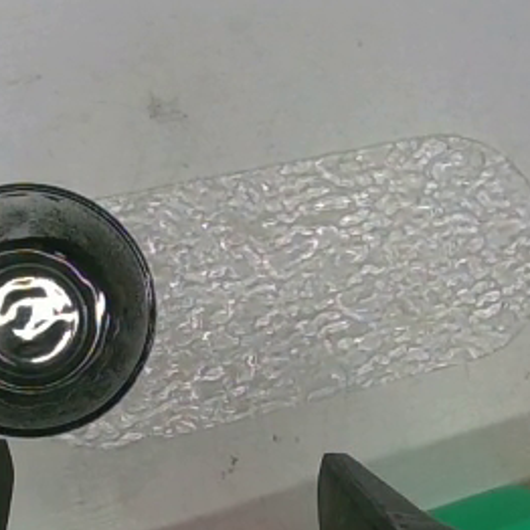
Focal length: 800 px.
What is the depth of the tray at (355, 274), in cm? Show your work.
True size: about 11.6 cm
Edge pixels: (275, 166), (320, 396)
Size in pixels = sqrt((320 - 275)^2 + (396 - 166)^2) = 234 px
Depth = focal length * true size / size in pixels = 800 * 11.6 / 234 = 39.7 cm
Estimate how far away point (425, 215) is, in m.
0.41
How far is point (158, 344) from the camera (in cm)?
38.1
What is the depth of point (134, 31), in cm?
37.4
